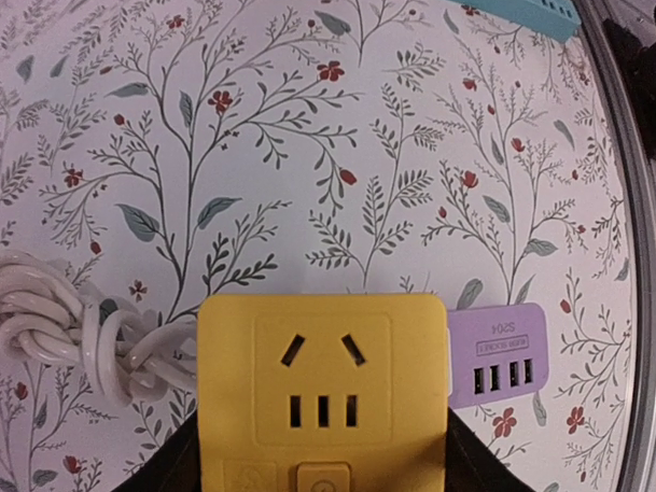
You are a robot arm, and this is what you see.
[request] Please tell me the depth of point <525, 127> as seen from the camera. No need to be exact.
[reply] Approximately 24 cm.
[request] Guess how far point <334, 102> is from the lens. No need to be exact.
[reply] Approximately 22 cm.
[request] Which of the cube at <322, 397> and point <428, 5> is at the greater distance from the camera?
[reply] Point <428, 5>.
